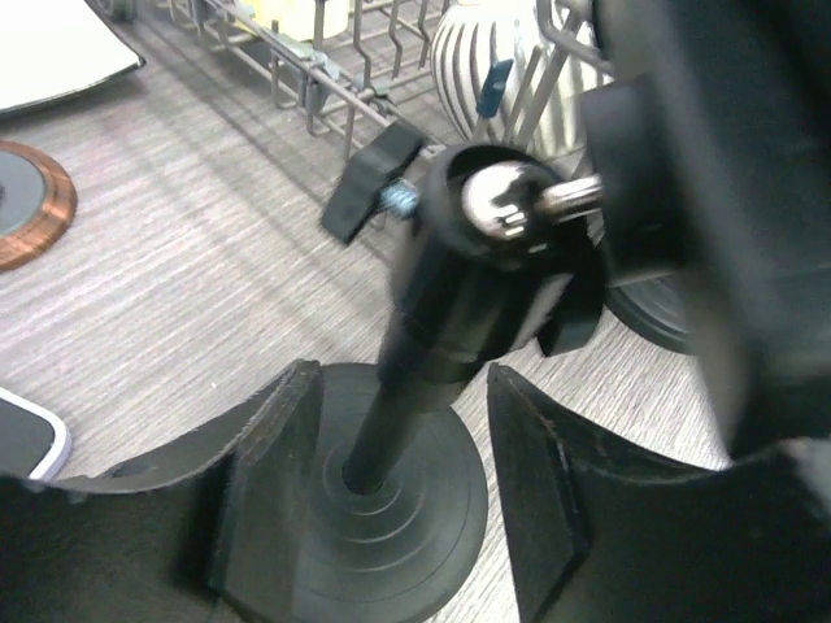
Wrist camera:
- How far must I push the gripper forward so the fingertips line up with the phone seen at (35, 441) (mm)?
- 5 millimeters
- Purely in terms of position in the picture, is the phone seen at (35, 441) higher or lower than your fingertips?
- Lower
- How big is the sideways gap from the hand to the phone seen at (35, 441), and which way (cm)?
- Left: 14.2 centimeters
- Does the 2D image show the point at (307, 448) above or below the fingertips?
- Below
